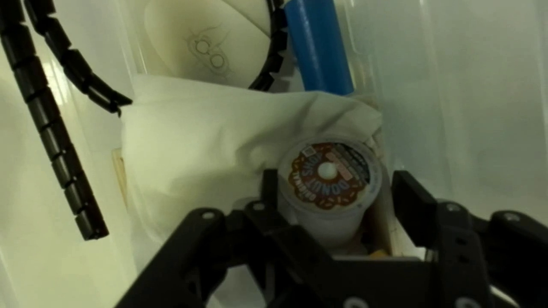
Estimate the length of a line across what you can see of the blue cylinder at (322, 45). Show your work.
True size ≈ 3.0 cm
Endpoints: (293, 53), (342, 41)
Apparent size = √((342 − 293)² + (53 − 41)²) = 50 px
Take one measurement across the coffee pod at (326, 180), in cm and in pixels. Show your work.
True size ≈ 4.7 cm
Endpoints: (287, 152), (366, 209)
Apparent size = √((366 − 287)² + (209 − 152)²) = 97 px
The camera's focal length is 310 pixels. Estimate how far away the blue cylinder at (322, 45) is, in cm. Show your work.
Depth = focal length × true size ÷ apparent size = 310 × 3.0 ÷ 50 = 18.6 cm
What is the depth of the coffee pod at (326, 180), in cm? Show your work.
Depth = focal length × true size ÷ apparent size = 310 × 4.7 ÷ 97 = 15.0 cm
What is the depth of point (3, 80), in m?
0.210
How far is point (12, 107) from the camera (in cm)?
21.3
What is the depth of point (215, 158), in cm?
14.4
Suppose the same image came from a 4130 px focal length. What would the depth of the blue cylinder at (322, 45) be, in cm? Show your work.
Depth = focal length × true size ÷ apparent size = 4130 × 3.0 ÷ 50 = 247.8 cm
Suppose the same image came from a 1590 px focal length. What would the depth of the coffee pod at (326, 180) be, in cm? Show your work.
Depth = focal length × true size ÷ apparent size = 1590 × 4.7 ÷ 97 = 77.0 cm
